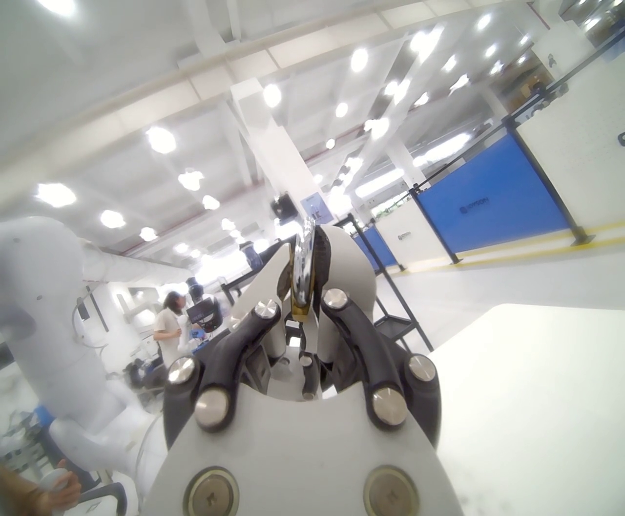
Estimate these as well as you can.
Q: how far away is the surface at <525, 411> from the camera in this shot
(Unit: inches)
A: approximately 12.0 in
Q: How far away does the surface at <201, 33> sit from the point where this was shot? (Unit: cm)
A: approximately 285.4 cm
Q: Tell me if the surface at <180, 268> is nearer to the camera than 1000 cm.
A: yes
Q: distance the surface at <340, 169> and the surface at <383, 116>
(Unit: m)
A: approximately 1.645 m
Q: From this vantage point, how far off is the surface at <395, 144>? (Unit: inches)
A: approximately 238.9 in
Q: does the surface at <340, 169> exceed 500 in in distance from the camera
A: no
